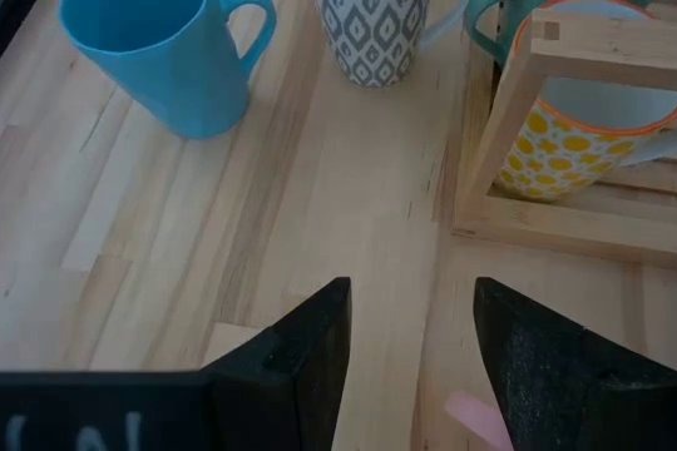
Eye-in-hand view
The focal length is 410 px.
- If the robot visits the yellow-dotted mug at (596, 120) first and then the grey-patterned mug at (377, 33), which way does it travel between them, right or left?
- left
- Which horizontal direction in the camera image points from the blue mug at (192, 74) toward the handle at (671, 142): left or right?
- right
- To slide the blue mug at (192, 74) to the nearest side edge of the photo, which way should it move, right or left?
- left
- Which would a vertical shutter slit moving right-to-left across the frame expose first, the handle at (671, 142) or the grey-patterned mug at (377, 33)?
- the handle
